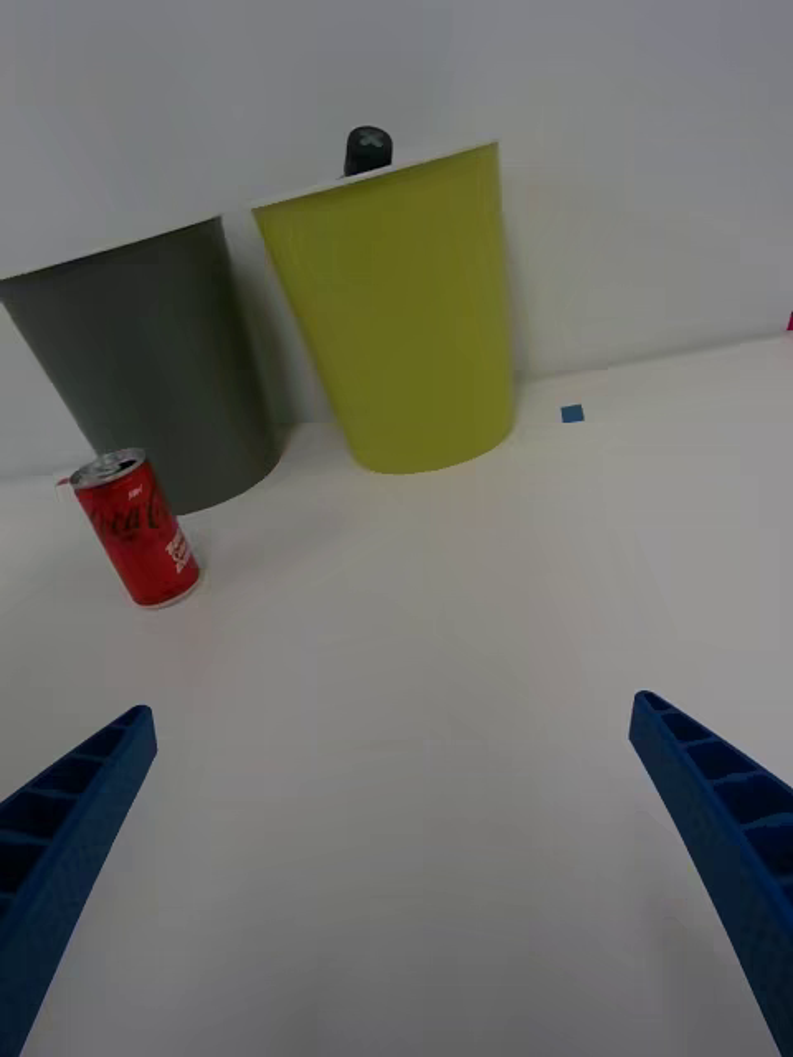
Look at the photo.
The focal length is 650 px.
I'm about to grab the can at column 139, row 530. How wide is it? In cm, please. It's about 5.0cm across.
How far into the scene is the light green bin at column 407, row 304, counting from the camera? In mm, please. I'd estimate 475mm.
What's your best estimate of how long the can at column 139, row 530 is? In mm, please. I'd say 111mm.
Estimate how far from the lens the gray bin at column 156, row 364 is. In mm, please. 519mm from the camera.
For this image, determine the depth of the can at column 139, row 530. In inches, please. Looks like 17.0in.
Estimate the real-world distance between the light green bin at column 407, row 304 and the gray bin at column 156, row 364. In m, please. Estimated: 0.208m.
